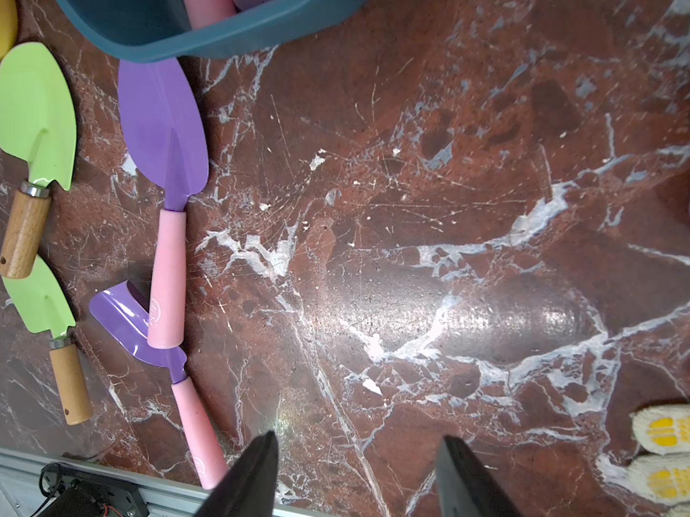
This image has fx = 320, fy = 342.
At what distance from the camera does the point at (335, 127) appear? Answer in millimeters. Leave out the unit.

195

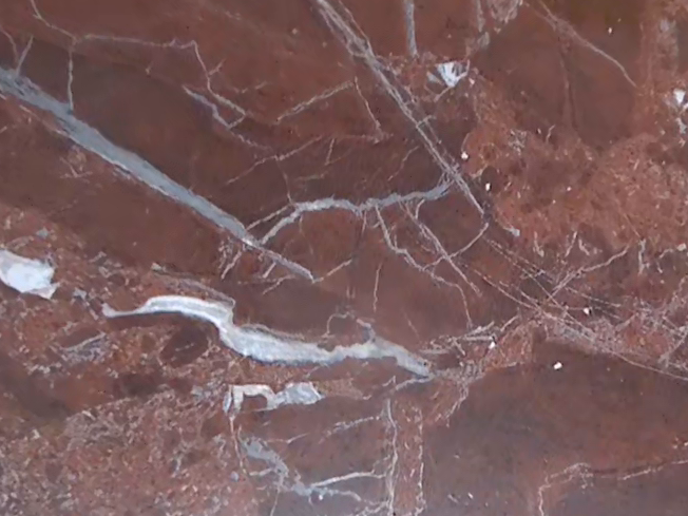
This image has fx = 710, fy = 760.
At what distance from the camera does the point at (96, 297) appear? Answer in millimeters. Leave out the unit.

269

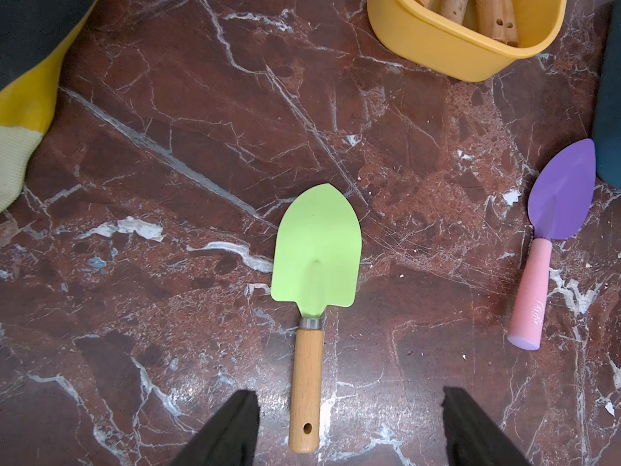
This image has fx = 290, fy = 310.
At what distance from the camera does the point at (371, 279) appear? Answer in millimeters. Leave out the unit.

253

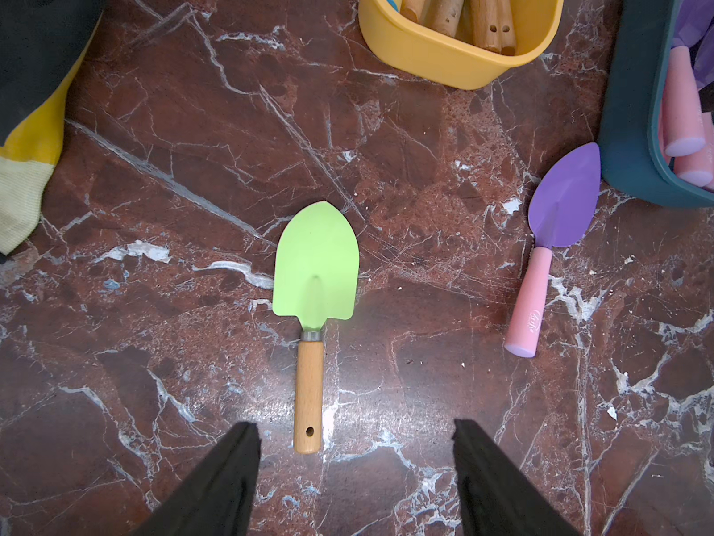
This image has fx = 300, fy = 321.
At what distance from the camera does the point at (687, 69) appear? Answer in millimeters. Leave out the unit.

282

